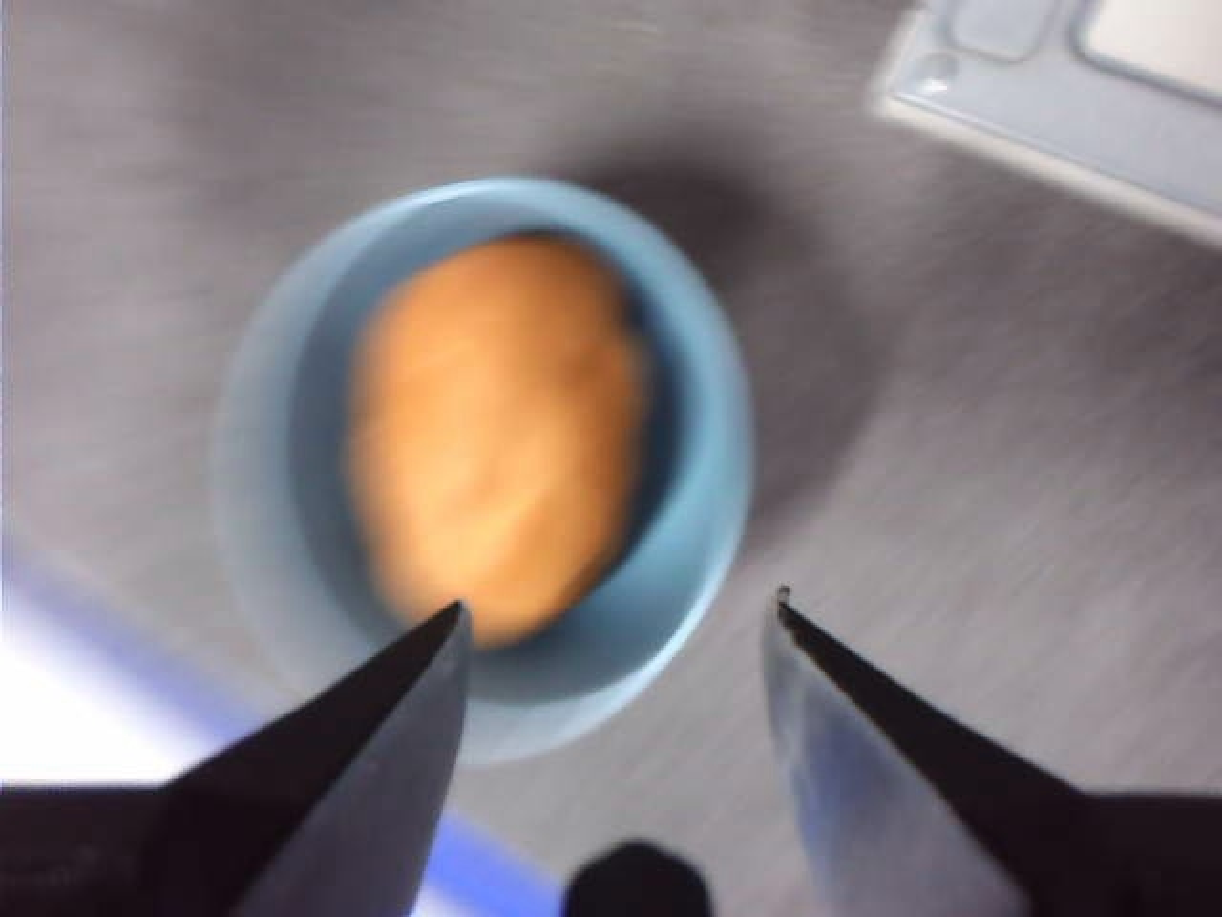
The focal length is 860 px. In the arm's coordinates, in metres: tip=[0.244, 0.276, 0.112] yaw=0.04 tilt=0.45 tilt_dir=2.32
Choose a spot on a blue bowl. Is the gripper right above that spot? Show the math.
Blue bowl: pixel (291, 543)
Spot straight below the gripper: (704, 564)
Gap right in the image ~ -0.102 m
Gap up in the image ~ 0.000 m
Image right, in the arm's axes = (cos(yaw), sin(yaw)) = (cos(0.04), sin(0.04)) = (0.999, 0.040)
Image up, in the arm's axes = (-sin(yaw), cos(yaw)) = (-0.040, 0.999)
Move = gap right * image right + gap up * image up = -0.102 * (0.999, 0.040) + 0.000 * (-0.040, 0.999) = (-0.102, -0.004) m
New position = tip + move = (0.244, 0.276) + (-0.102, -0.004) = (0.142, 0.272) m
Length of the move = sqrt((-0.102)**2 + (-0.004)**2) = 0.102 m
Lined up (within 0.02 m)? 0.102 >= 0.02, so no
